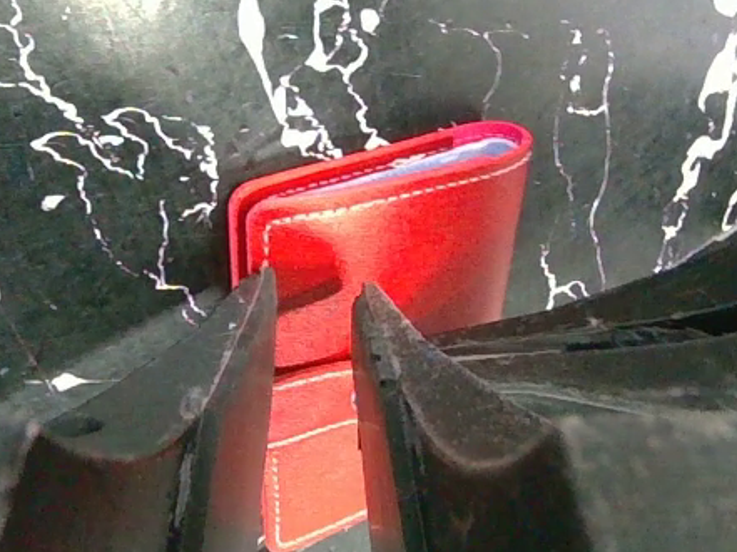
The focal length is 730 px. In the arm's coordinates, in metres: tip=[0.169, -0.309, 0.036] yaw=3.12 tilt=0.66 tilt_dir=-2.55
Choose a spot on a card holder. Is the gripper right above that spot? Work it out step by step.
Card holder: at (393, 218)
Where the gripper would land: (298, 280)
Error right in the image ~ 0.023 m
Error up in the image ~ 0.009 m
Image right, in the arm's axes = (cos(yaw), sin(yaw)) = (cos(3.12), sin(3.12)) = (-1.000, 0.022)
Image up, in the arm's axes = (-sin(yaw), cos(yaw)) = (-0.022, -1.000)
Move = error right * image right + error up * image up = 0.023 * (-1.000, 0.022) + 0.009 * (-0.022, -1.000) = (-0.023, -0.008) m
New position = tip + move = (0.169, -0.309) + (-0.023, -0.008) = (0.146, -0.317) m
Length of the move = sqrt((-0.023)**2 + (-0.008)**2) = 0.024 m
Lined up (within 0.02 m)? 0.024 >= 0.02, so no
